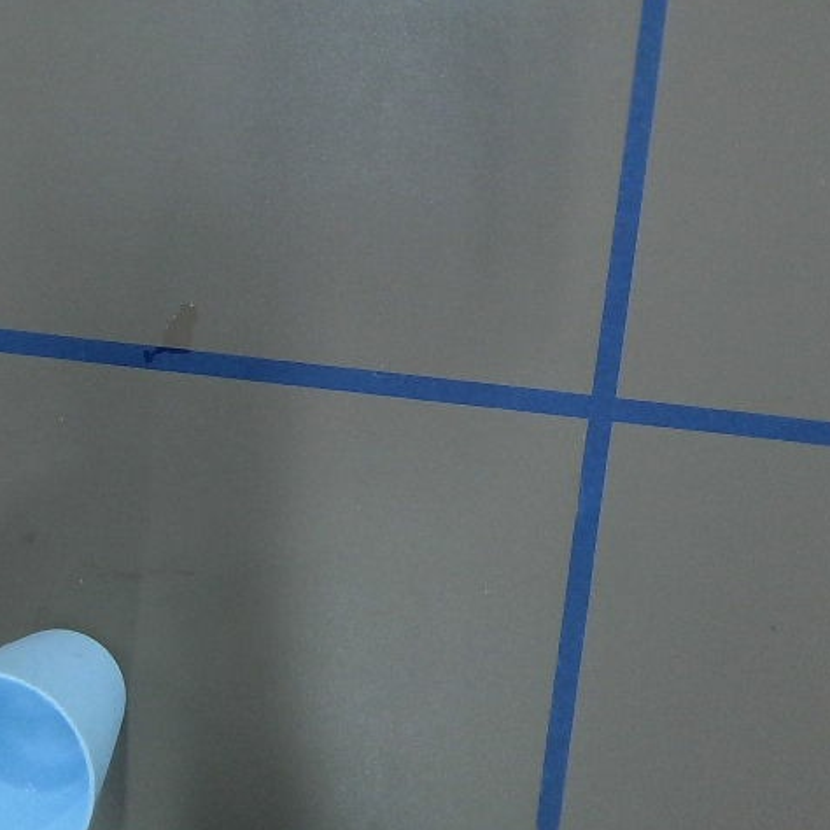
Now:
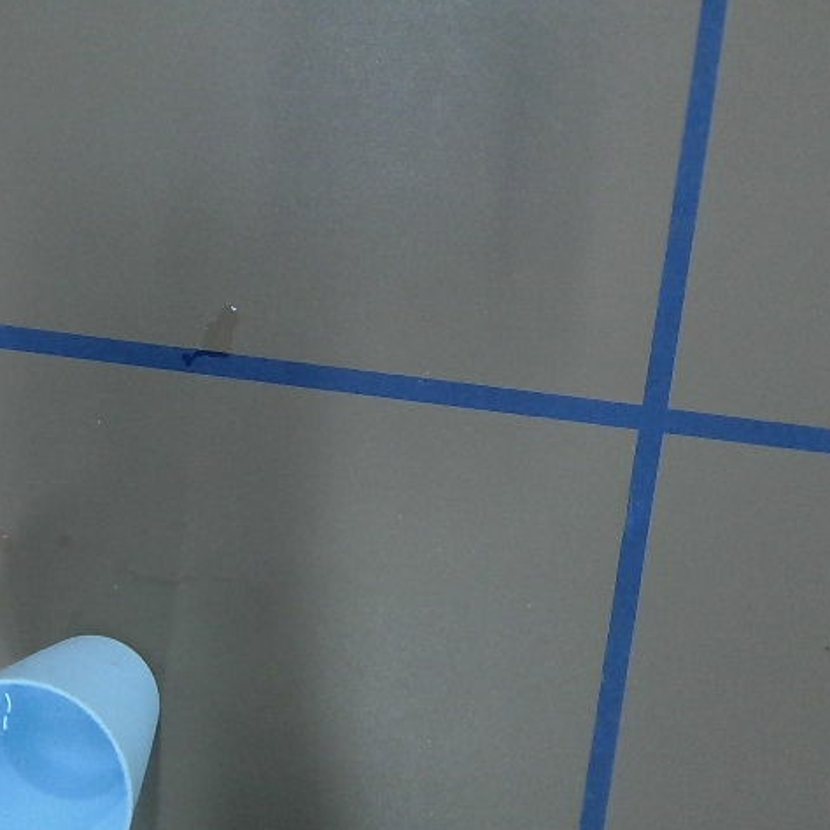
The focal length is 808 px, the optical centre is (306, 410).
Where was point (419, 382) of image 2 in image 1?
[375, 375]
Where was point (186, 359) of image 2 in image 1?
[147, 356]
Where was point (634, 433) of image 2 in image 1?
[584, 422]
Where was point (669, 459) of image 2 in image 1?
[618, 447]
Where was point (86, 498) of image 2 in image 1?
[50, 494]
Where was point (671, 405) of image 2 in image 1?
[619, 394]
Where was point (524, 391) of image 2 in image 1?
[477, 383]
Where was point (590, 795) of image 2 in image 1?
[548, 776]
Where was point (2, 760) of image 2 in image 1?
out of view
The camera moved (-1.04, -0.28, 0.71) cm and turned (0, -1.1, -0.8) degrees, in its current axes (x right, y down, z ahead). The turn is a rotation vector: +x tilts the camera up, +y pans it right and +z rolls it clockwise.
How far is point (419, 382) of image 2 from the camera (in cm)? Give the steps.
Same point in image 1: (375, 375)
Lens distortion: small
With the camera's turn undone = (375, 375) rotated by (0, 1.1, 0.8) degrees = (391, 376)
Disparity in x = 391 - 419 = -28 px
Pixels from centre = 391 - 306 = 85 px
Depth = (focal length × move right - pixels from centre × move ahead) / disparity = (808 × (-1.04) - 85 × 0.71) / (-28) = (-840.32 - 60.35) / (-28) = -900.67 / (-28) = 32.2 cm
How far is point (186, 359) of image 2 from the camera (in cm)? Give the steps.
Same point in image 1: (147, 356)
Lens distortion: small
With the camera's turn undone = (147, 356) rotated by (0, 1.1, 0.8) degrees = (164, 354)
Disparity in x = 164 - 186 = -22 px
Pixels from centre = 164 - 306 = -142 px
Depth = (focal length × move right - pixels from centre × move ahead) / disparity = (808 × (-1.04) - (-142) × 0.71) / (-22) = (-840.32 - (-100.82)) / (-22) = -739.5 / (-22) = 33.6 cm
